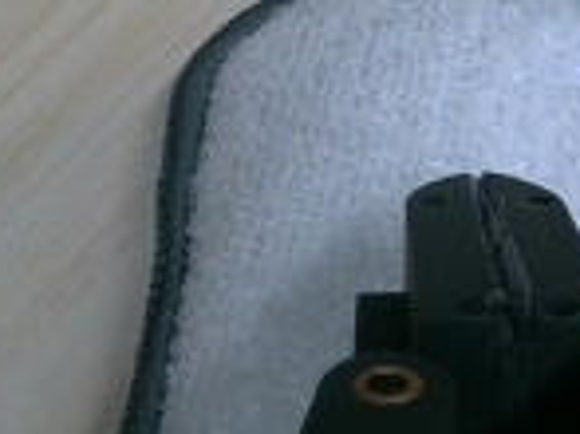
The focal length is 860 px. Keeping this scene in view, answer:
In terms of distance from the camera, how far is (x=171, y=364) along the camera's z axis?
4.19 inches

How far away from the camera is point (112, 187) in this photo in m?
0.136

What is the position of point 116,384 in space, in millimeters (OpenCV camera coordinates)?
(-24, 23, 124)

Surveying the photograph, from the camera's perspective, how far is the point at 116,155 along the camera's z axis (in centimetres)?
13.8

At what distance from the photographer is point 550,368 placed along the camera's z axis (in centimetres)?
7.5

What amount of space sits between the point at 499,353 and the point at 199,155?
2.32 inches

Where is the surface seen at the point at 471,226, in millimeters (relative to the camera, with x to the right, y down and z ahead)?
(20, 1, 92)

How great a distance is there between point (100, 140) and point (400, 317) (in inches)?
2.80

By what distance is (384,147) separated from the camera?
0.396 ft

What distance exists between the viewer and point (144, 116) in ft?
0.462

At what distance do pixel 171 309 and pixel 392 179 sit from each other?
0.034 meters

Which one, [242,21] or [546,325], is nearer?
[546,325]

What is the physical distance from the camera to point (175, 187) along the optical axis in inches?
4.98

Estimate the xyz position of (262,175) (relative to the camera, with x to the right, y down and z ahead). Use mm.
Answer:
(-3, -6, 117)

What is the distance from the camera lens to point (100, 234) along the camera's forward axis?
0.437 feet

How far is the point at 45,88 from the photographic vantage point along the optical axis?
14.2 cm

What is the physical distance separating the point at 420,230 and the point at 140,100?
0.217 feet

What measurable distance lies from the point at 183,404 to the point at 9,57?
0.072m

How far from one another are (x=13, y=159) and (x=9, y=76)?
0.015 m
